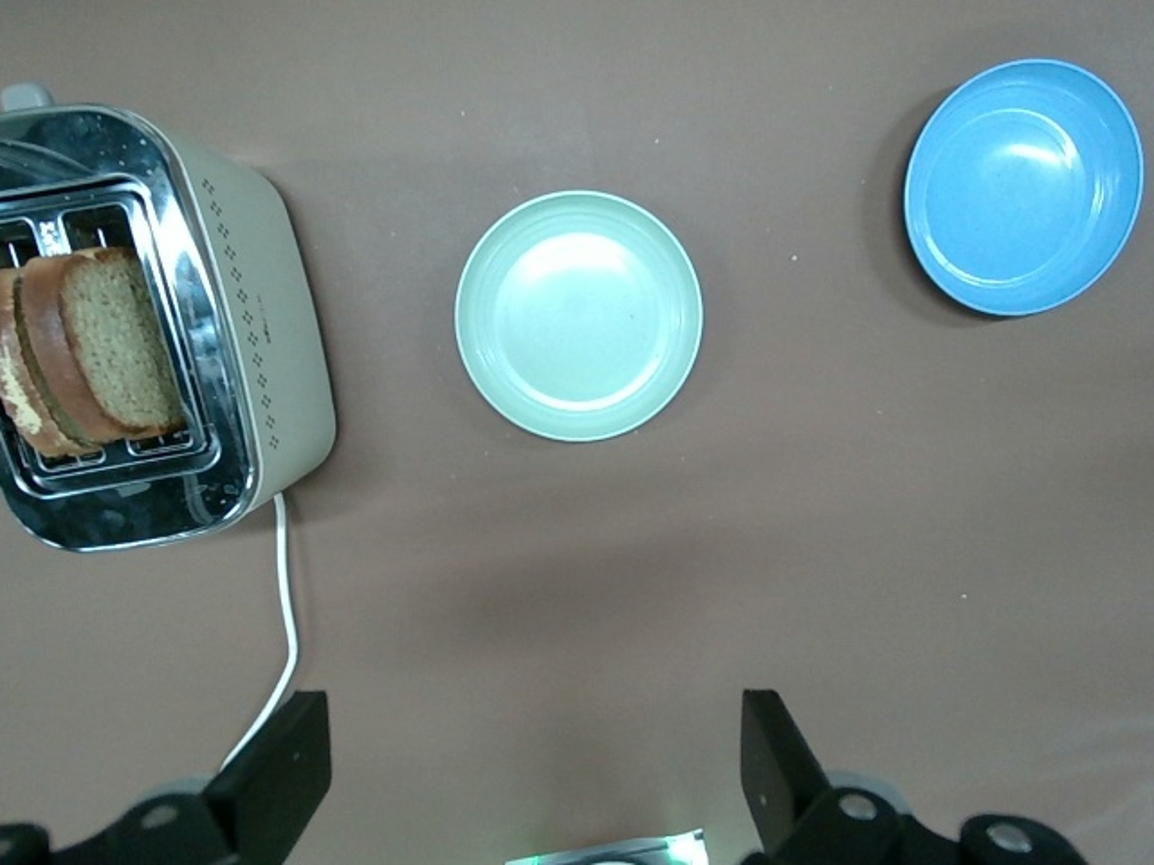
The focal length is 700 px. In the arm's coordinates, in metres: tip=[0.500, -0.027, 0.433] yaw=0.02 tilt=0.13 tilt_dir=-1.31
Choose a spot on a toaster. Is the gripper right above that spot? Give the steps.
Toaster: pixel (91, 175)
Where the gripper would land: (554, 407)
Error right in the image ≈ -0.248 m
Error up in the image ≈ 0.162 m
Image right, in the arm's axes = (cos(yaw), sin(yaw)) = (cos(0.02), sin(0.02)) = (1.000, 0.020)
Image up, in the arm's axes = (-sin(yaw), cos(yaw)) = (-0.020, 1.000)
Move = error right * image right + error up * image up = -0.248 * (1.000, 0.020) + 0.162 * (-0.020, 1.000) = (-0.251, 0.157) m
New position = tip + move = (0.500, -0.027) + (-0.251, 0.157) = (0.249, 0.130) m
Length of the move = sqrt((-0.251)^2 + 0.157^2) = 0.296 m
Lined up (within 0.02 m)? 0.296 >= 0.02, so no
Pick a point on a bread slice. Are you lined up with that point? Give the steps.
Bread slice: pixel (91, 314)
Where the gripper would land: (554, 407)
Error right in the image ≈ -0.244 m
Error up in the image ≈ 0.088 m
Image right, in the arm's axes = (cos(yaw), sin(yaw)) = (cos(0.02), sin(0.02)) = (1.000, 0.020)
Image up, in the arm's axes = (-sin(yaw), cos(yaw)) = (-0.020, 1.000)
Move = error right * image right + error up * image up = -0.244 * (1.000, 0.020) + 0.088 * (-0.020, 1.000) = (-0.246, 0.083) m
New position = tip + move = (0.500, -0.027) + (-0.246, 0.083) = (0.254, 0.056) m
Length of the move = sqrt((-0.246)^2 + 0.083^2) = 0.260 m
Lined up (within 0.02 m)? 0.260 >= 0.02, so no
